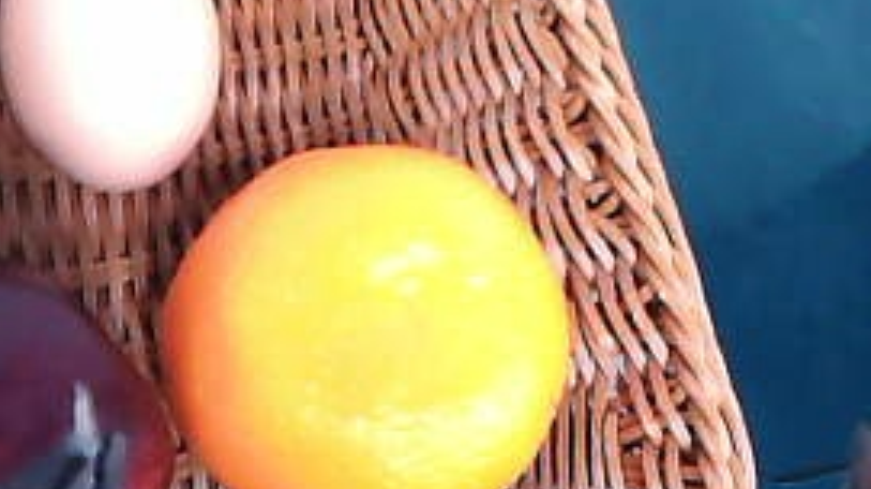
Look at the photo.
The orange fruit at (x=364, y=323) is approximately 7 centimeters in width.
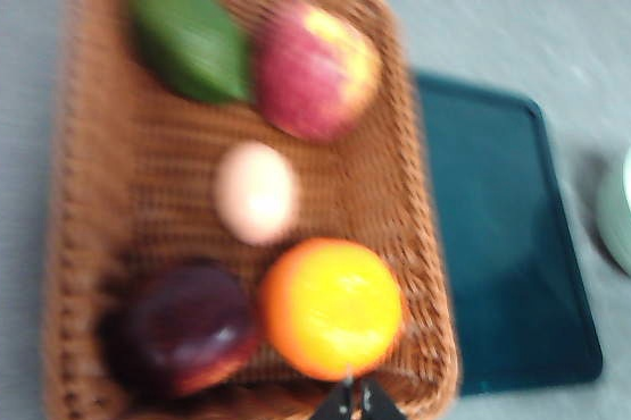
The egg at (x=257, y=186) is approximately 5 centimeters in width.
